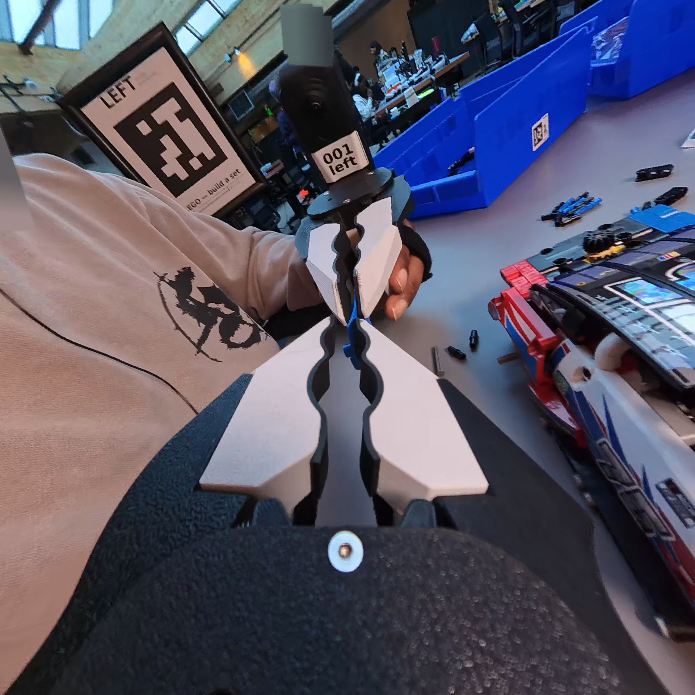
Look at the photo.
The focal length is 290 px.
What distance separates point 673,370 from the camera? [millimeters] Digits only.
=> 86
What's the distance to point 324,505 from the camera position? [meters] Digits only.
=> 0.191
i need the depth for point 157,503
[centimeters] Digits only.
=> 6.0
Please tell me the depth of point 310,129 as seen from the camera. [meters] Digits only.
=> 0.211
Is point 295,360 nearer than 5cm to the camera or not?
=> No
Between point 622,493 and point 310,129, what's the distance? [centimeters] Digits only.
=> 27.0
